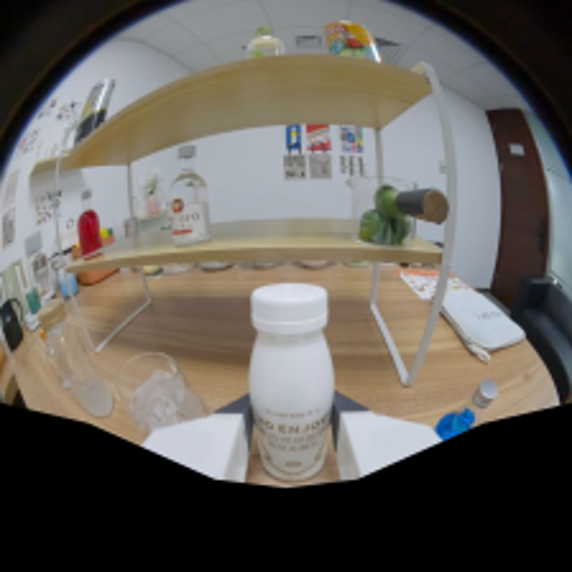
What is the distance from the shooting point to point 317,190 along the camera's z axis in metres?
1.813

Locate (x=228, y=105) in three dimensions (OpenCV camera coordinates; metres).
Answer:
(-0.067, -0.213, 0.188)

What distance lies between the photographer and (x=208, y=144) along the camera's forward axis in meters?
1.696

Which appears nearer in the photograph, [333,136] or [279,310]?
[279,310]

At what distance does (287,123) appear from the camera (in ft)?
0.909

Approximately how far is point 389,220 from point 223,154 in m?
2.083

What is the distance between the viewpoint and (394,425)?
0.240 ft

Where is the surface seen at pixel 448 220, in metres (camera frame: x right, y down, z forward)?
(0.130, -0.053, 0.137)

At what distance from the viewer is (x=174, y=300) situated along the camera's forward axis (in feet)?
1.491

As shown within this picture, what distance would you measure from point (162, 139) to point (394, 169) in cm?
201.0

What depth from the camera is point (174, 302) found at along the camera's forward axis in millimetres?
443

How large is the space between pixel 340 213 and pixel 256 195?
30.40 inches

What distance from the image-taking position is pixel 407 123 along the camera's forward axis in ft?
4.666

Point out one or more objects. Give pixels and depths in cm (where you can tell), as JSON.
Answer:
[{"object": "two-tier wooden shelf", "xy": [274, 248], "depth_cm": 16.7}, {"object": "blue cap", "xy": [453, 425]}, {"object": "wooden table", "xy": [333, 333], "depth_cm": 33.0}, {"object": "white plastic bottle", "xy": [292, 379], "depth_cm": 9.2}, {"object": "red container", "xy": [88, 233]}]

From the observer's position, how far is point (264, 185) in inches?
72.34

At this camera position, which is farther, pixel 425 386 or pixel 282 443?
pixel 425 386

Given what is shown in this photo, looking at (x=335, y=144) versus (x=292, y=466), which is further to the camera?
(x=335, y=144)

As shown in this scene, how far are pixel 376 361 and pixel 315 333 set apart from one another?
0.211 m
